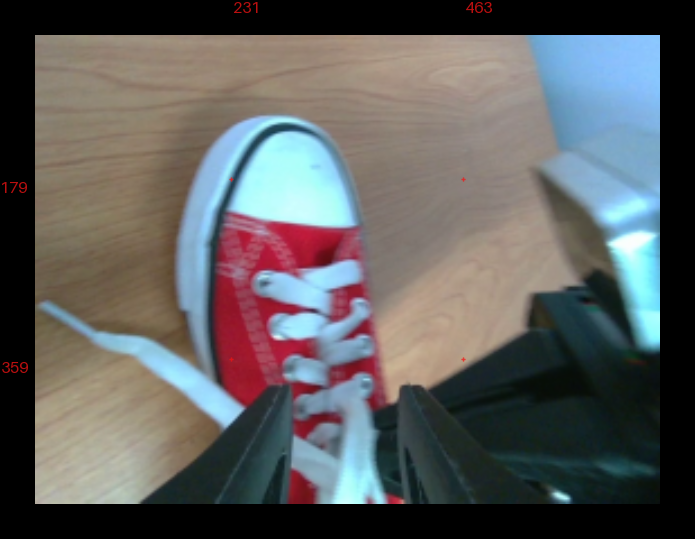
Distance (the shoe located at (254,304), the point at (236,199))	0.04 m
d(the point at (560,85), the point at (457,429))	0.65 m
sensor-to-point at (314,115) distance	0.22 m
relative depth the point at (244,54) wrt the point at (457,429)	0.13 m
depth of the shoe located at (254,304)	0.13 m
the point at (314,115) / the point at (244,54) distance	0.05 m
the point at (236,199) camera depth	0.14 m
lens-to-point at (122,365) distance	0.14 m
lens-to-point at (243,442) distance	0.07 m
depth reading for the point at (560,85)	0.56 m
